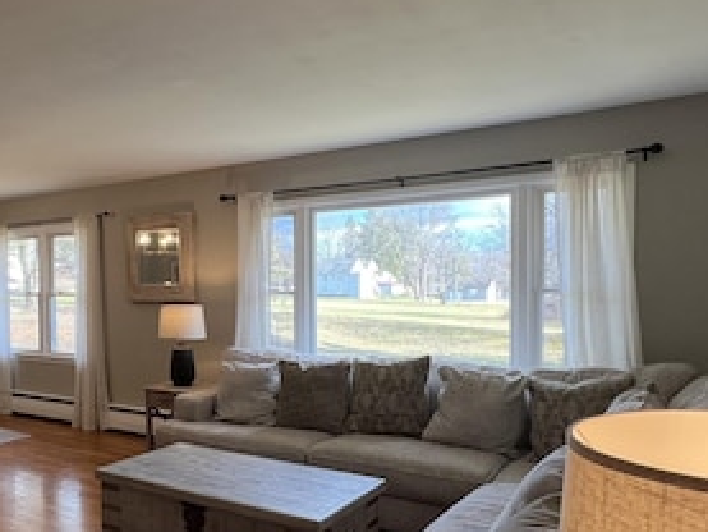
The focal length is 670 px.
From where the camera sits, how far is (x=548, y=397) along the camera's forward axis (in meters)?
3.82

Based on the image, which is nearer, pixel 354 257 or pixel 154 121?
pixel 154 121

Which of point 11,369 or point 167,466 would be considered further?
point 11,369

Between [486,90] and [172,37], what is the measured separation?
170 centimetres

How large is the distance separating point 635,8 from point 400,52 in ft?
2.62

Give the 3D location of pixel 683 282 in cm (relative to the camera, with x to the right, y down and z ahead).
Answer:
(167, 10, 412)

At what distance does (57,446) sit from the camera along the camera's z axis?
521 cm

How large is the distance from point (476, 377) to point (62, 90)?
2699 mm

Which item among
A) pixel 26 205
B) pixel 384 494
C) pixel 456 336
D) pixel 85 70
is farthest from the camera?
pixel 26 205

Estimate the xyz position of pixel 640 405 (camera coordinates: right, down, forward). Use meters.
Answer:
(1.02, 0.53, 2.84)

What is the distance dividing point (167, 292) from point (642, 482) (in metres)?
5.26

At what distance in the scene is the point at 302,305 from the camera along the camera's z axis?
5.06 metres

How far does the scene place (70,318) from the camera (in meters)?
6.32

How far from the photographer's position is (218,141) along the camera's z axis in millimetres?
4380

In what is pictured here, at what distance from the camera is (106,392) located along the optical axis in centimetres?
587

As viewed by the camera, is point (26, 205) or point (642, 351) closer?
point (642, 351)

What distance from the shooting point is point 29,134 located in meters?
3.77

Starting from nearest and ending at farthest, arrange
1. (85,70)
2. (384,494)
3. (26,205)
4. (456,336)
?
(85,70), (384,494), (456,336), (26,205)

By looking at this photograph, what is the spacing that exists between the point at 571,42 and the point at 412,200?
187 cm

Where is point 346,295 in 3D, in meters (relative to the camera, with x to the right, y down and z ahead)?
(-0.10, 0.22, 4.96)

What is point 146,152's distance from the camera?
4549 millimetres

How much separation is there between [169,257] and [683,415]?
16.2ft

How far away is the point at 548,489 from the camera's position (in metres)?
1.84
